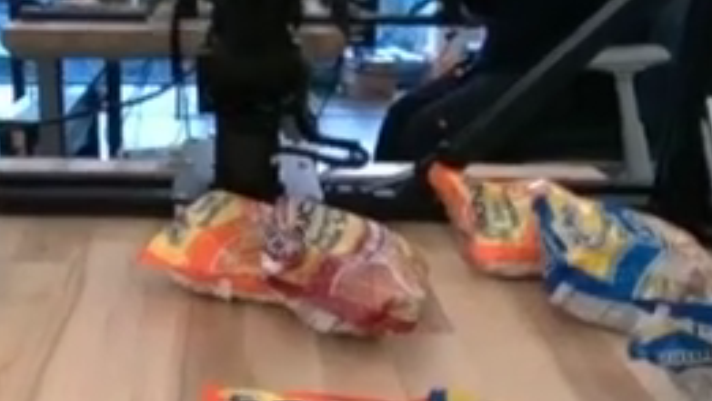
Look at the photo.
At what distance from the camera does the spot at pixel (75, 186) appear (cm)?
78
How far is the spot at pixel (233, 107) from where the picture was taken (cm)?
72
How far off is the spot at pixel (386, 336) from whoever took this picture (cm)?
56
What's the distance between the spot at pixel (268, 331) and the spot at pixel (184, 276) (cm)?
7
